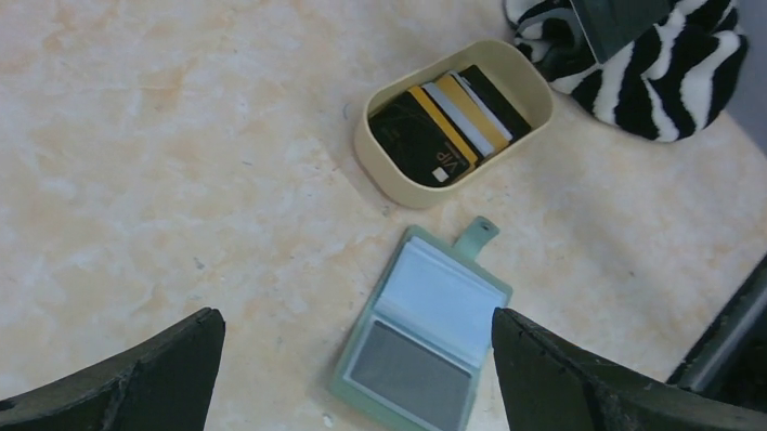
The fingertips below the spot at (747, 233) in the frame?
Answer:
yes
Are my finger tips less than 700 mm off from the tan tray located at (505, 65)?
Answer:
yes
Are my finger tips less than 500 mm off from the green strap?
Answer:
yes
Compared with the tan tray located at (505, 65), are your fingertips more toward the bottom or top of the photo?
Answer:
bottom
